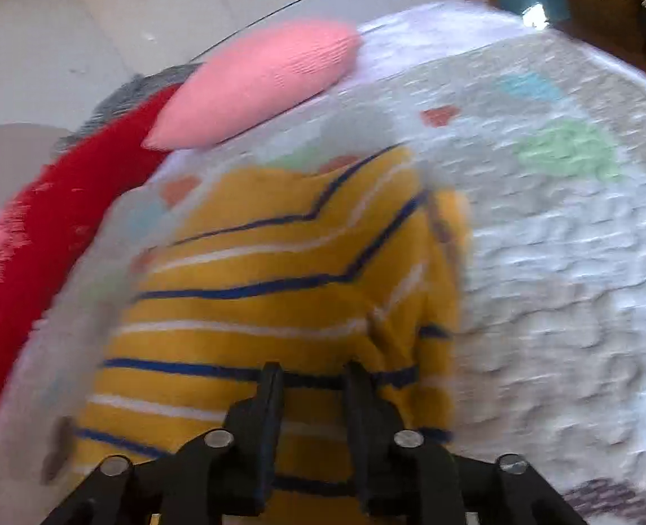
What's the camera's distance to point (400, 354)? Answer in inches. 4.7
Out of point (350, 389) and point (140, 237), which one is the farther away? point (140, 237)
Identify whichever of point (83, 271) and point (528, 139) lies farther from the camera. point (83, 271)
